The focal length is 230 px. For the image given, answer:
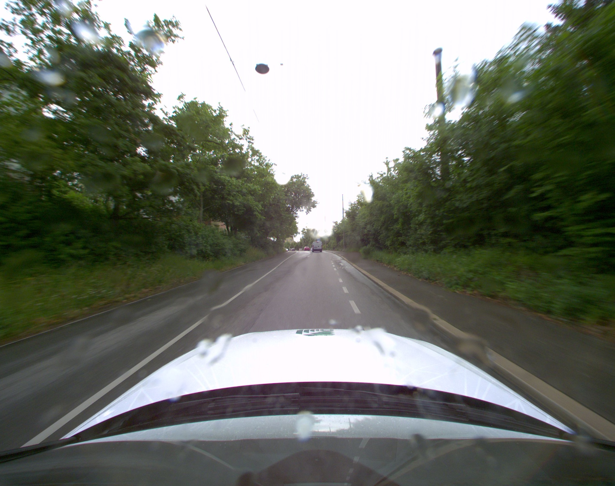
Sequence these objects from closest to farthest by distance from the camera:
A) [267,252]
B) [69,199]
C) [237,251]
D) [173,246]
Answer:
[69,199]
[173,246]
[237,251]
[267,252]

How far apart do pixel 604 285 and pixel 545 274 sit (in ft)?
2.36

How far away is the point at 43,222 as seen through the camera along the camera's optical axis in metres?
6.90

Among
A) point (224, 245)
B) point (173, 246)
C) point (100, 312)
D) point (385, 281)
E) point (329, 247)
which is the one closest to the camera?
point (100, 312)

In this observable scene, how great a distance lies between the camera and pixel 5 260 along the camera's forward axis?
6206mm

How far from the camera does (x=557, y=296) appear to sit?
3914 mm

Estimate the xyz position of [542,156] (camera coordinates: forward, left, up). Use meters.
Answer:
(4.55, -4.57, 1.66)

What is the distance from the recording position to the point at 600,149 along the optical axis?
12.2ft

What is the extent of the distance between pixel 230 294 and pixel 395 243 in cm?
1031

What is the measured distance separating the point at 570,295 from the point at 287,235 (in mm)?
64119

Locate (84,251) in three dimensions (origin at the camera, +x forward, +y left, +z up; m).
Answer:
(7.17, 7.09, -0.31)

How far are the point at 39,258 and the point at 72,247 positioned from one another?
0.75m

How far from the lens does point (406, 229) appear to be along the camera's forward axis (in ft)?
40.6

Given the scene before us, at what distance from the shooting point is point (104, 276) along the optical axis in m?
8.24

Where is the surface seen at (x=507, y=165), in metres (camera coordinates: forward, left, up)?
(4.92, -4.18, 1.60)

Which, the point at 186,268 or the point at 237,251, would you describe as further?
the point at 237,251

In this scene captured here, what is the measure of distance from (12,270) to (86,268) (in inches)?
67.8

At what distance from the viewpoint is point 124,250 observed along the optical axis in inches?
373

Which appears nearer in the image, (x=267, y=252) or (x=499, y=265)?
(x=499, y=265)

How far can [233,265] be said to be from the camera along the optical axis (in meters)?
17.5

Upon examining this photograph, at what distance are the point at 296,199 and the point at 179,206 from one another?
30.4 metres

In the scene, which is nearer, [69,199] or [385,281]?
[385,281]

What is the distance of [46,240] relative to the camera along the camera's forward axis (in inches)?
282
